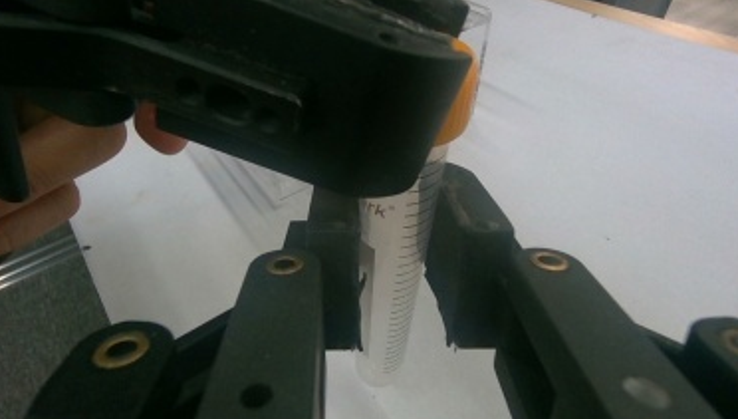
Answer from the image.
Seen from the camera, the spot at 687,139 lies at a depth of 0.281m.
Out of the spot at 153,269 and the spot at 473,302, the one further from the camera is the spot at 153,269.
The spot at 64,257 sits 1.033m from the camera.
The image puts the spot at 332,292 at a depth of 0.074m.
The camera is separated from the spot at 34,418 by 0.047m.
